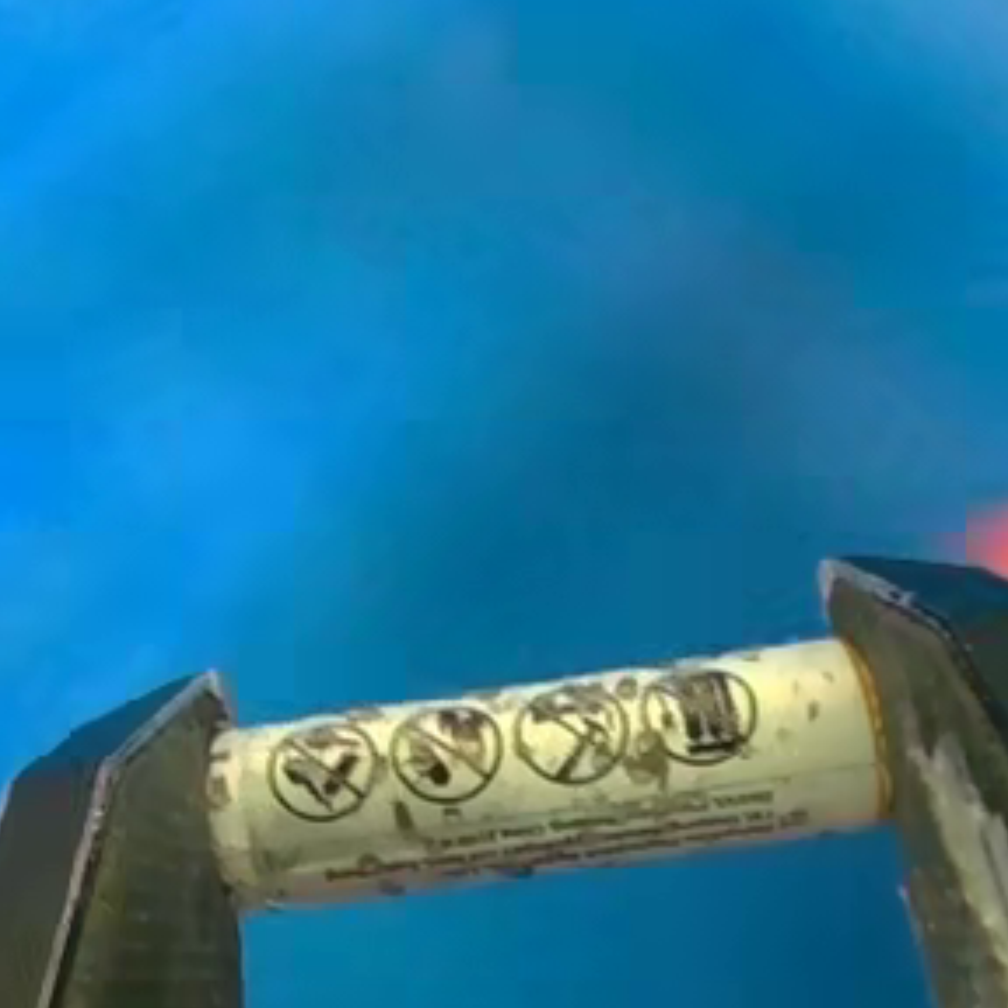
Operator: How wide do my fingers need to spread to hold the silver AA battery at (386,799) in cm?
Robot: It measures about 1.3 cm.
Operator: Figure out the length of the silver AA battery at (386,799). In cm, please.
Robot: Around 4.5 cm long.
